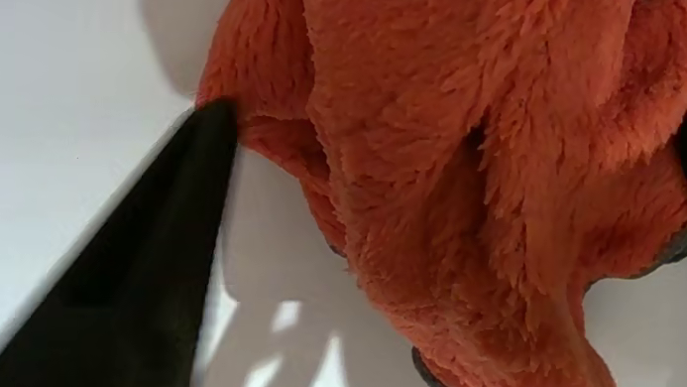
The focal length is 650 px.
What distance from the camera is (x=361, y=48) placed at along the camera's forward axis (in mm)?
102

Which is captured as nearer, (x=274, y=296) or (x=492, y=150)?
(x=492, y=150)

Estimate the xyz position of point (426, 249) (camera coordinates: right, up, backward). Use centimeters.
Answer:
(1.4, -0.9, -11.0)

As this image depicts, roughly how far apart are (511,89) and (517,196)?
17 mm

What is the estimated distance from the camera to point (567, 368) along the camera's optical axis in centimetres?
11.2

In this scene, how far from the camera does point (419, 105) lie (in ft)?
0.33

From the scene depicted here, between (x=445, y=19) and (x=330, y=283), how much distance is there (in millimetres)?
93

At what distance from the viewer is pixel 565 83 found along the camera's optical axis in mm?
102

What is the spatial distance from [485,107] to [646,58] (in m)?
0.04

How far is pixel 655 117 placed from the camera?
111 millimetres

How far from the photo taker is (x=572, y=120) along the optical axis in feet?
0.34

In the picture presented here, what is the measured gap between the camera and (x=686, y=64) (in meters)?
0.11

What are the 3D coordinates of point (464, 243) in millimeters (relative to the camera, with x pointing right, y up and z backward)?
(20, -8, -108)

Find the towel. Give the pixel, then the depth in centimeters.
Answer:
[455,75], 9.8 centimeters

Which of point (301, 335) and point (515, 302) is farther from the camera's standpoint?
point (301, 335)

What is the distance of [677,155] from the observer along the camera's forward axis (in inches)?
4.55
